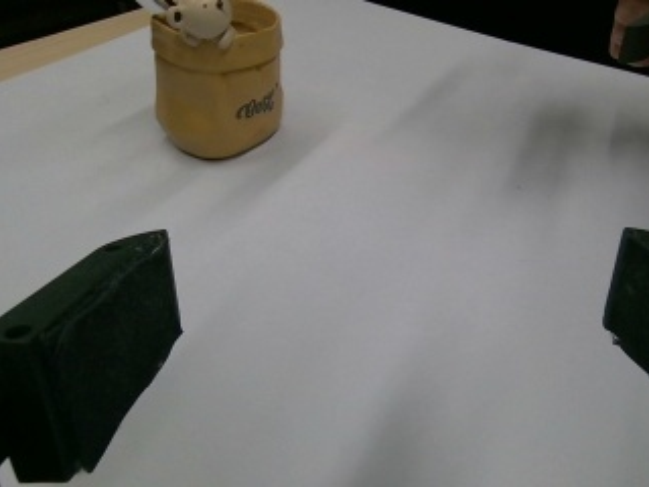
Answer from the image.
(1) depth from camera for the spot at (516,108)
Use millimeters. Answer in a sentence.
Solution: The distance from the camera to the spot at (516,108) is 377 millimeters.
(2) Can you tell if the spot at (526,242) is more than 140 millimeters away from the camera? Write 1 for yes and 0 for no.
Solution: 1
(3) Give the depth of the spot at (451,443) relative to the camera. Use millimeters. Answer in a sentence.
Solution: From the viewpoint of this photo, the spot at (451,443) is 170 millimeters away.
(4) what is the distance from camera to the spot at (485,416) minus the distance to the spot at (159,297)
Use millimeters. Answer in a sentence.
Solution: The distance from the camera to the spot at (485,416) minus the distance to the spot at (159,297) comes out to 93 millimeters.
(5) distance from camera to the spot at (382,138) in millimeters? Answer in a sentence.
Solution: From the viewpoint of this photo, the spot at (382,138) is 326 millimeters away.
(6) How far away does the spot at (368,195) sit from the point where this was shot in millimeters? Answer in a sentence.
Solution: In this image, the depth of the spot at (368,195) is roughly 278 millimeters.
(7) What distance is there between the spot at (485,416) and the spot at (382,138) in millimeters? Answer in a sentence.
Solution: Going straight from the spot at (485,416) to the spot at (382,138) covers 213 millimeters.
